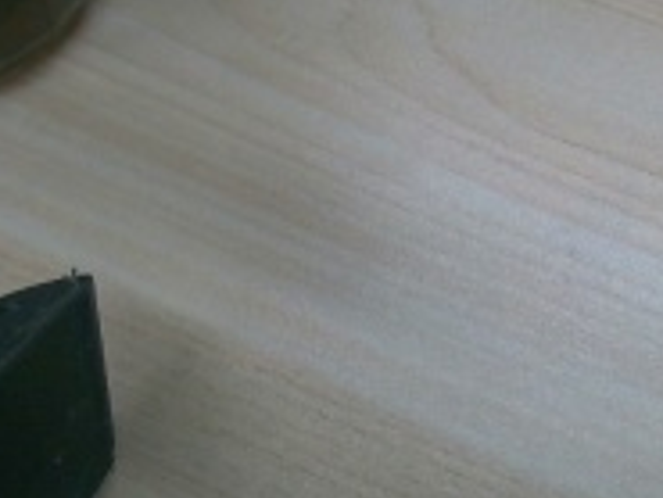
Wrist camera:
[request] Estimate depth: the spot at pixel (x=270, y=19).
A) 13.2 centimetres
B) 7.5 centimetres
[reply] A
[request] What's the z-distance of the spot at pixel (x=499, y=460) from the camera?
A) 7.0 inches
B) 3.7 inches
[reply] B
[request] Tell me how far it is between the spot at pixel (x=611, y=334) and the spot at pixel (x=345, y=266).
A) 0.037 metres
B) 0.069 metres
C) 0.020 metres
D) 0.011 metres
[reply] A
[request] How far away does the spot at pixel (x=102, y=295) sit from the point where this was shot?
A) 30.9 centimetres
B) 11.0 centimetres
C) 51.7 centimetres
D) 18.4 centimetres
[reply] B
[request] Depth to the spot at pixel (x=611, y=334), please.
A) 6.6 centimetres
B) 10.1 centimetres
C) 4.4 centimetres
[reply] B
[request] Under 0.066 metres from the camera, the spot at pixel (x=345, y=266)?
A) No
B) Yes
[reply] A
